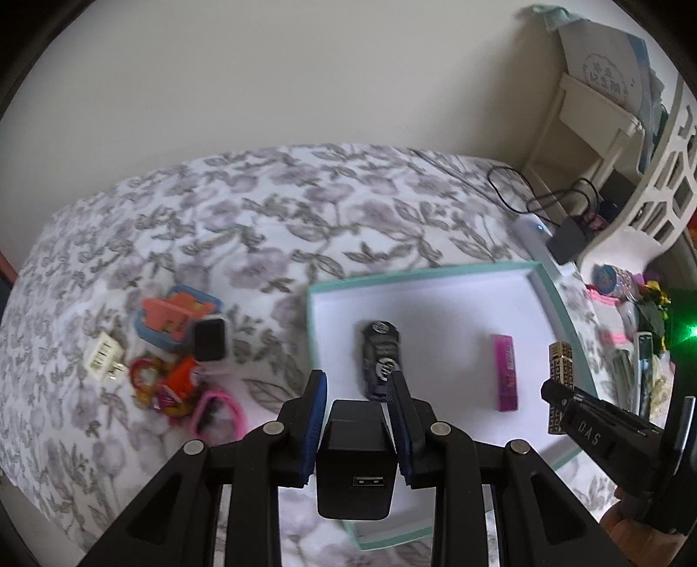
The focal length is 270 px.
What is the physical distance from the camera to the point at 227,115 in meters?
0.36

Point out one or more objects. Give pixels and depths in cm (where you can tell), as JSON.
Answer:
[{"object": "green flare", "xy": [688, 331]}, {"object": "floral bedspread", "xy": [262, 209], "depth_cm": 32.7}]

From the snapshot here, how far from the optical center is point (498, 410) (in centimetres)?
22.0

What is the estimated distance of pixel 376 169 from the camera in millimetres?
392

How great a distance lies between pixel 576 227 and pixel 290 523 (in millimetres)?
445

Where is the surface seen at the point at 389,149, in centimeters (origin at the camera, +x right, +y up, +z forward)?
(6.7, 28.8, 42.9)

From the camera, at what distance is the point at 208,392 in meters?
0.20

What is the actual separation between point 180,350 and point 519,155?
2.411 ft

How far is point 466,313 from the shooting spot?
27.1 centimetres

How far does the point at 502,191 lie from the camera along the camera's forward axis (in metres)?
0.40

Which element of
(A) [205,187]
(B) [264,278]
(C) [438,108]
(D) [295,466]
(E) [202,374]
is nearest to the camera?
(D) [295,466]

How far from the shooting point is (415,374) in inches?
9.31

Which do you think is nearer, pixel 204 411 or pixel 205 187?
pixel 204 411

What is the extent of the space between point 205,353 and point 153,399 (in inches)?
2.98

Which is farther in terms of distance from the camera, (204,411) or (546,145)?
(546,145)

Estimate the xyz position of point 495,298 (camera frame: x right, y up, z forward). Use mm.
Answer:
(167, 10, 283)

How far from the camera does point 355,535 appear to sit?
154 mm

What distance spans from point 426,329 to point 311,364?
116 millimetres
